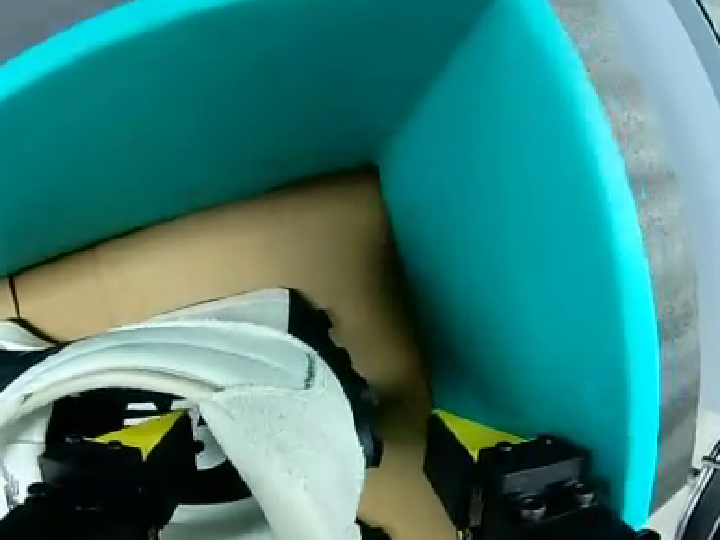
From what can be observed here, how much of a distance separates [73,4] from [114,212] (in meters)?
0.19

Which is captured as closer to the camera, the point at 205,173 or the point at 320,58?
the point at 320,58

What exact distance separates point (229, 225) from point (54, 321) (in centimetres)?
11.0

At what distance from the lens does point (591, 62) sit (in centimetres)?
22.2

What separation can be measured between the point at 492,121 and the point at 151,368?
10.1cm

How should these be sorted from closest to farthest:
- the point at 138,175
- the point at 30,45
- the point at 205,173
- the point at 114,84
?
the point at 114,84
the point at 138,175
the point at 205,173
the point at 30,45

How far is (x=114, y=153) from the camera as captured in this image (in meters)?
0.08

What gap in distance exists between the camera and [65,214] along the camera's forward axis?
10.9cm

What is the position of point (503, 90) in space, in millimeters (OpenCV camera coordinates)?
(30, -36, 71)

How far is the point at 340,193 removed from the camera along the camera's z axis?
0.18m

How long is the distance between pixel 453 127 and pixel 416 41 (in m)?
0.03

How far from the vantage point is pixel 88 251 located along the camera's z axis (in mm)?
162

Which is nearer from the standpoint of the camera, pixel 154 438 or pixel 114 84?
pixel 114 84

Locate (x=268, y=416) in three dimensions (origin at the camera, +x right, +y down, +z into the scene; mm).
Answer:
(-19, 31, 77)

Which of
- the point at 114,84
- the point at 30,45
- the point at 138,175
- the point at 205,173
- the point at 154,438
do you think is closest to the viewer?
the point at 114,84

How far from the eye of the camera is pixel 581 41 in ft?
0.73

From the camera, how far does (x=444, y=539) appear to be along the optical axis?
0.613ft

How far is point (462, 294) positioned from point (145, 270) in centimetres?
14.1

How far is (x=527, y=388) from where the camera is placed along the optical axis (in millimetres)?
95

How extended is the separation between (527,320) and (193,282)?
0.14m

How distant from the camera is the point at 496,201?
0.09 m

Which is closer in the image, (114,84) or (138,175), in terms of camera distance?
(114,84)

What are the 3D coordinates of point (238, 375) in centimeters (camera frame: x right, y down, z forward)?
(-2.9, 2.6, 8.9)
